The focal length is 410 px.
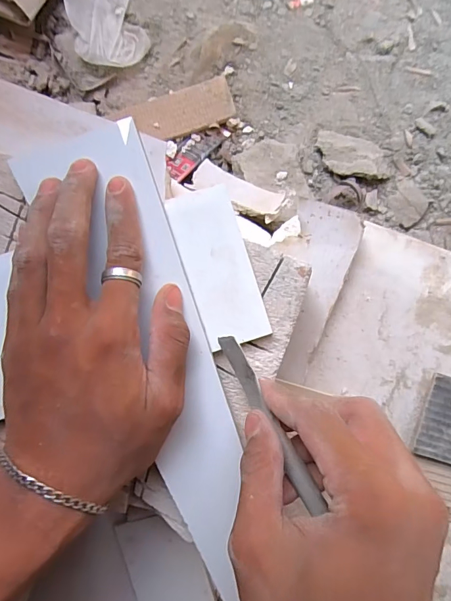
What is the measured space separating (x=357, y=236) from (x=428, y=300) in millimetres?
81

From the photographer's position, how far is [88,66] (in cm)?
47.2

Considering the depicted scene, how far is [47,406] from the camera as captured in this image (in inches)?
8.08

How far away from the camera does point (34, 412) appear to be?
0.685ft

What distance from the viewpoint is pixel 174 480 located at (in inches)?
9.84

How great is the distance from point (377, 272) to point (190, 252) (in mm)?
170

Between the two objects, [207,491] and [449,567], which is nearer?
[207,491]

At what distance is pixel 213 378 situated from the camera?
0.818 ft

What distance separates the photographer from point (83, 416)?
20.4cm

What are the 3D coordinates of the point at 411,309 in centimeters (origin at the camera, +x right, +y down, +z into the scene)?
(15.1, 0.7, 33.5)

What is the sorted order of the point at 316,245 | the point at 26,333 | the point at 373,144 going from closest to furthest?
the point at 26,333 < the point at 316,245 < the point at 373,144

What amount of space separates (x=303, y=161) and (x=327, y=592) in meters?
0.396

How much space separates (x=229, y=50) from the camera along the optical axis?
45.6 cm

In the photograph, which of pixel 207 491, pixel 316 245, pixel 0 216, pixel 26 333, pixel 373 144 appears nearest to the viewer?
pixel 26 333

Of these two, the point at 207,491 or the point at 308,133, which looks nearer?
the point at 207,491

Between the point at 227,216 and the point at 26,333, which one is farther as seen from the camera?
the point at 227,216

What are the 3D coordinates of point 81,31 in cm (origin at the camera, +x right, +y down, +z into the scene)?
(-16.0, -29.8, 45.9)

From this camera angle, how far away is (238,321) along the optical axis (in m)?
0.255

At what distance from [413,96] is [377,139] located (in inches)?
2.50

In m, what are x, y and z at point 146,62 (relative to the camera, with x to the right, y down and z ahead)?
(-0.089, -0.270, 0.470)

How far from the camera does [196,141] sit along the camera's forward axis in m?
0.460

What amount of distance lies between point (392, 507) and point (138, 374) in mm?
128

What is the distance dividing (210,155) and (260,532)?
0.383m
